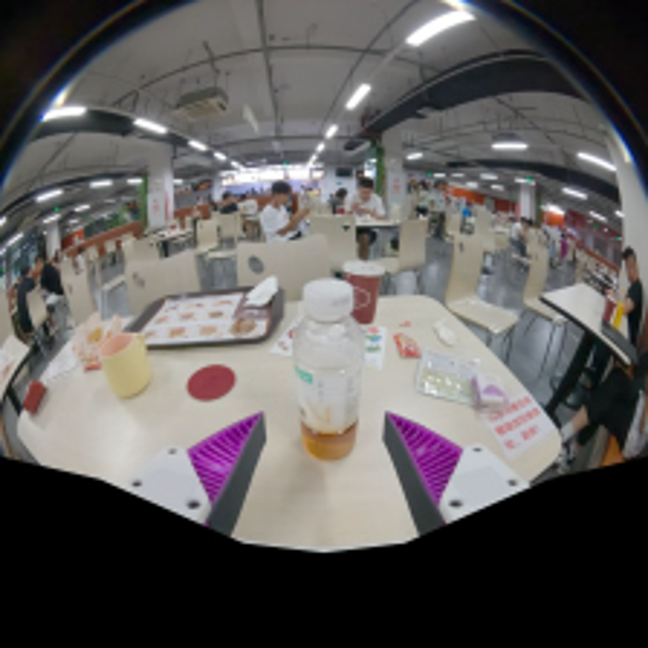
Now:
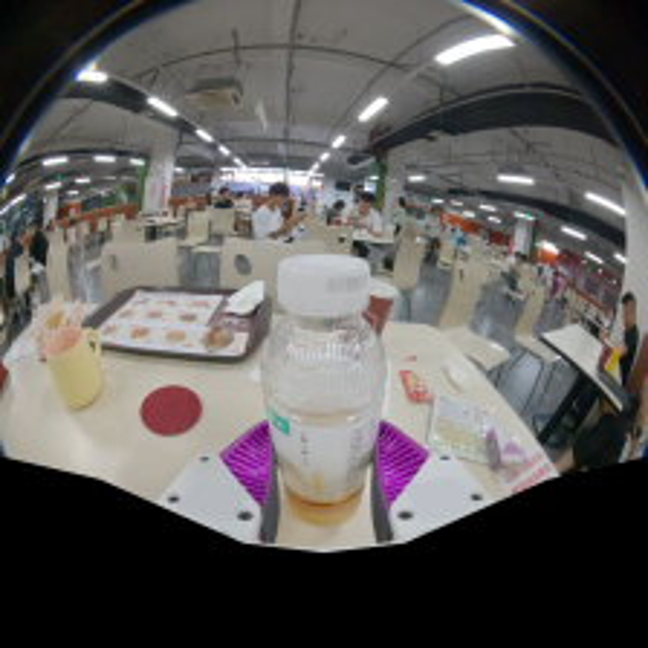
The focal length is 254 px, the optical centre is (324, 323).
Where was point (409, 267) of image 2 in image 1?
[414, 246]
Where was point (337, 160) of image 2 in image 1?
[333, 149]
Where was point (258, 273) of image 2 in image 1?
[271, 270]
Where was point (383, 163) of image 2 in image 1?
[378, 146]
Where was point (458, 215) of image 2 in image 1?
[462, 187]
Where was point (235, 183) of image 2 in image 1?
[237, 186]
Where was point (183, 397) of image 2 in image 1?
[220, 372]
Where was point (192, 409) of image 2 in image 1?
[228, 379]
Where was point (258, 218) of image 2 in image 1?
[265, 217]
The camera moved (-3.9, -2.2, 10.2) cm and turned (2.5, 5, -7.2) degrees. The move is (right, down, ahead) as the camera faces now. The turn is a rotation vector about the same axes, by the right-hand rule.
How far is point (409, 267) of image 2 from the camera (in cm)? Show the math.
Match in image 1: (414, 246)
Lens distortion: too large to triangulate
Depth ≈ 192.4 cm
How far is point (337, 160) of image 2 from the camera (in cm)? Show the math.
Match in image 1: (333, 149)
Lens distortion: too large to triangulate
Depth ≈ 700.2 cm
